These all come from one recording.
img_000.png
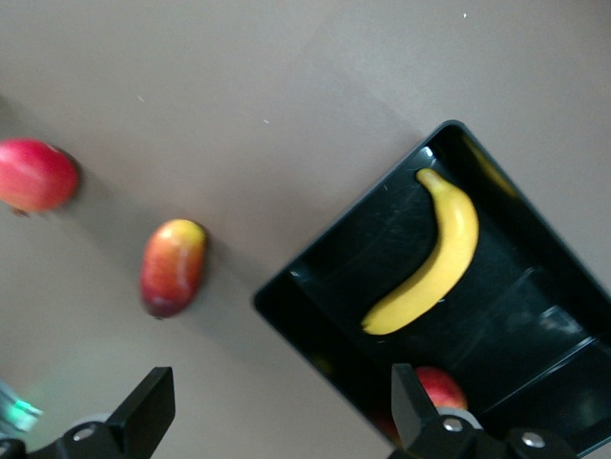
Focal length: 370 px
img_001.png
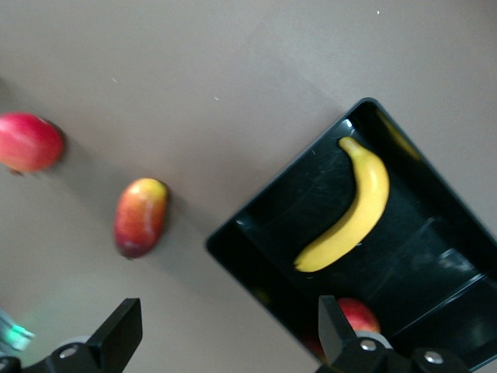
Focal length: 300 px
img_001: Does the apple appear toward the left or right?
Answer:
Right
